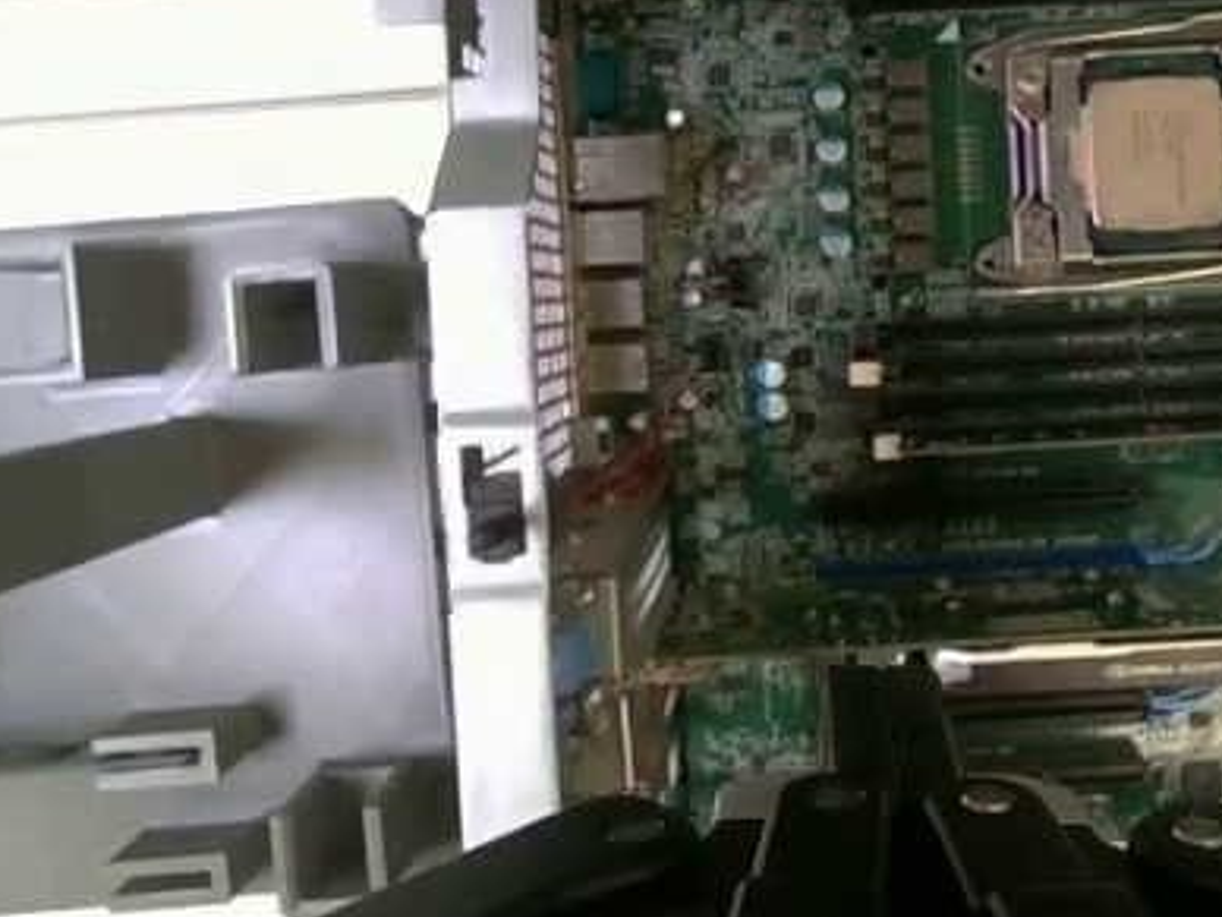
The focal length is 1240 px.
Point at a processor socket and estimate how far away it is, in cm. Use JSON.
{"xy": [1151, 137], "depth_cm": 35.0}
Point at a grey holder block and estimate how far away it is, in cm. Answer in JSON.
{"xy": [155, 751], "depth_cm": 35.2}
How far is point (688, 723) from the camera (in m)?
0.36
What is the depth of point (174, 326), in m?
0.37
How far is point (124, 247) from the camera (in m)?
0.35
